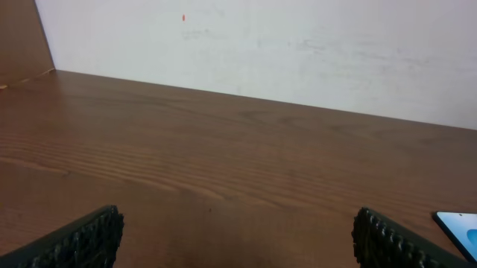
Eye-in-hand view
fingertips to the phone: 11.1 inches to the right, then 6.7 inches down, then 6.2 inches forward
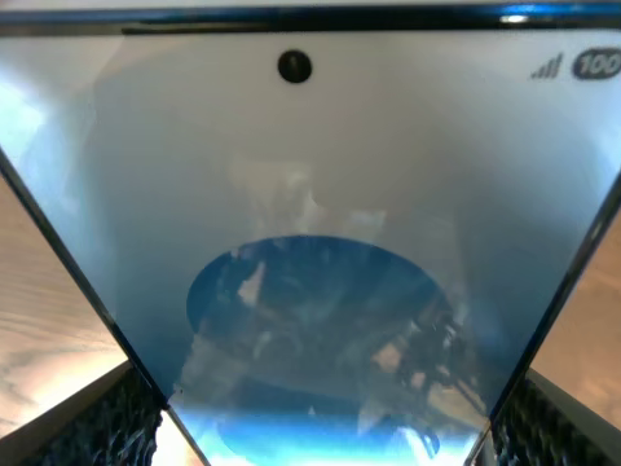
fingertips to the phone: 0.0 inches to the left, then 2.0 inches up, then 0.5 inches back
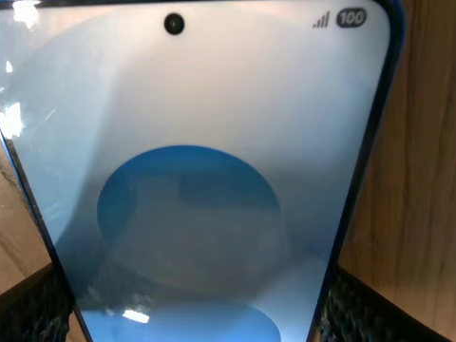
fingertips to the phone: 0.1 inches to the left, then 2.2 inches up, then 0.4 inches back
